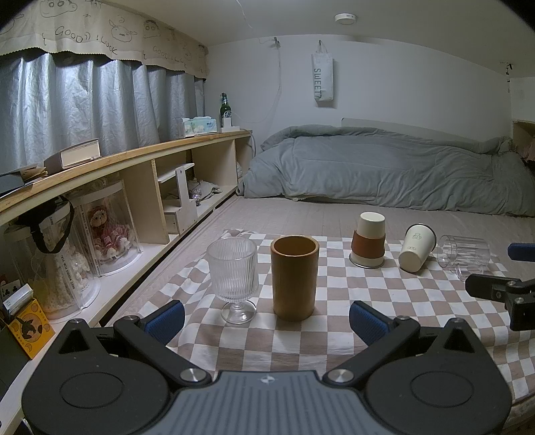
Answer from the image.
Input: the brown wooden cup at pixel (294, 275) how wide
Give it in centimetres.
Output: 6.6 cm
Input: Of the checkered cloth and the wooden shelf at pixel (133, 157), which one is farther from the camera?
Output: the wooden shelf
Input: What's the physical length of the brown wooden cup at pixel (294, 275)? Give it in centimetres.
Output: 13.7 cm
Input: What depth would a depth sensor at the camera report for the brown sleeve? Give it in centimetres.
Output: 49.4 cm
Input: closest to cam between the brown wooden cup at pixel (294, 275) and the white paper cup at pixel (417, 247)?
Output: the brown wooden cup
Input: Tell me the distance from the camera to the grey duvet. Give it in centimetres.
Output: 109.3 cm
